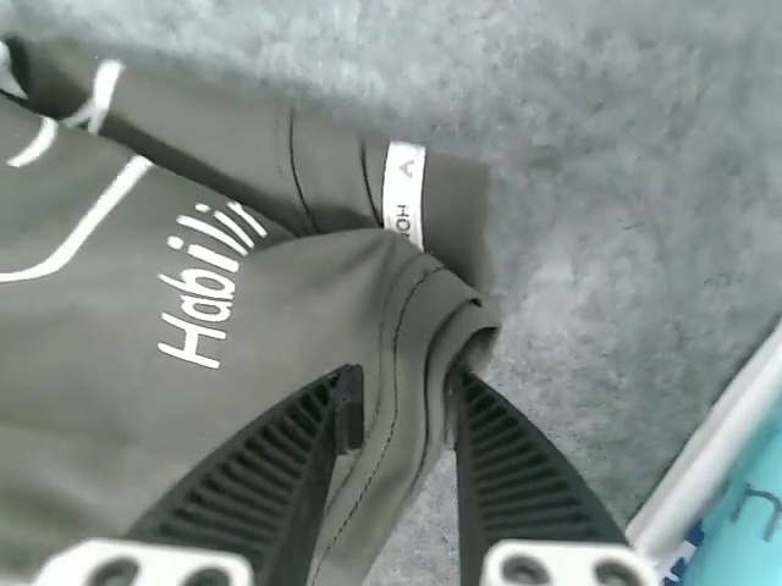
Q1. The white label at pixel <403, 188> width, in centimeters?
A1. 1.1 cm

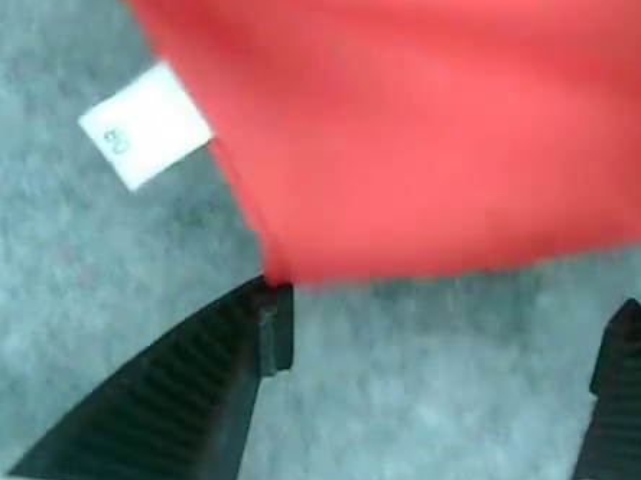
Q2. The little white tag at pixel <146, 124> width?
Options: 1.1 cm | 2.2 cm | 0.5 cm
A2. 2.2 cm

